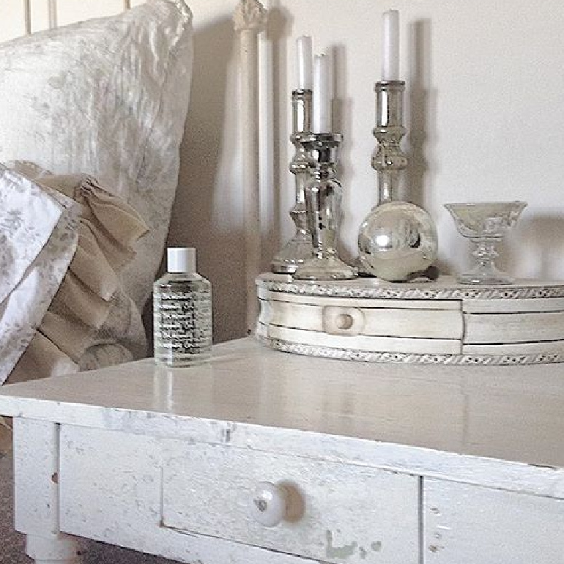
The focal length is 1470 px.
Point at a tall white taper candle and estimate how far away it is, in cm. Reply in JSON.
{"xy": [321, 95], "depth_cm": 198.1}
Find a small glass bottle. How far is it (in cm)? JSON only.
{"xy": [182, 311], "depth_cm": 171.6}
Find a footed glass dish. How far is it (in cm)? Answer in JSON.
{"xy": [485, 236], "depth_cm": 183.0}
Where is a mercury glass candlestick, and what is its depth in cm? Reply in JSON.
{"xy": [394, 218], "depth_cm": 183.1}
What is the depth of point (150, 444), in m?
1.521
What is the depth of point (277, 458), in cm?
144.5
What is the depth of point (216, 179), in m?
2.275
